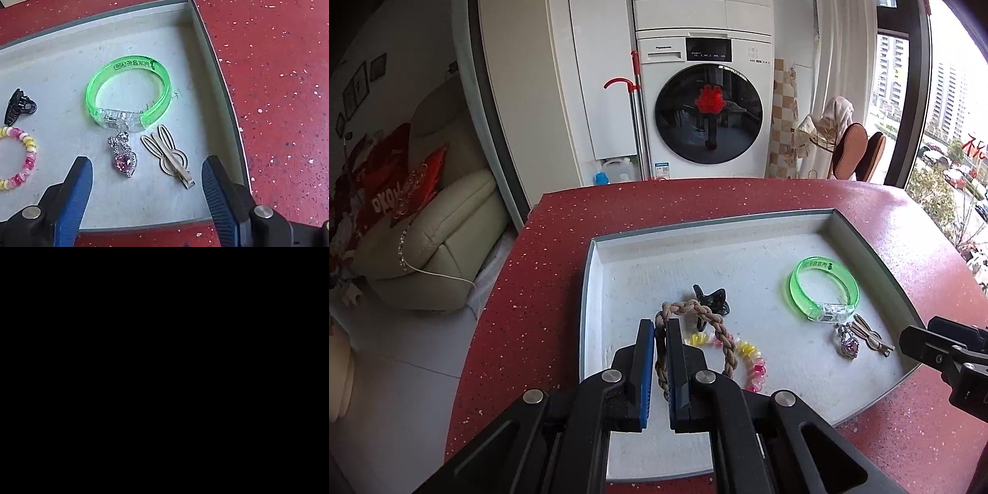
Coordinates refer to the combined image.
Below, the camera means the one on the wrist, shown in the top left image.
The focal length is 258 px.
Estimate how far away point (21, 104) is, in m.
0.237
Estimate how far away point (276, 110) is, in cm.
19.4
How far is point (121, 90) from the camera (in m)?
0.237
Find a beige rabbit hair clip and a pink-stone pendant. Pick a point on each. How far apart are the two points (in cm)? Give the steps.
Beige rabbit hair clip: pixel (167, 153), depth ≈ 18.7 cm
Pink-stone pendant: pixel (124, 158), depth ≈ 18.7 cm
Gap across the image ≈ 3.3 cm
Depth gap = 18.7 - 18.7 = 0.0 cm
Total distance = sqrt(gap across the image^2 + depth gap^2) = sqrt(3.3^2 + 0.0^2) = 3.3 cm
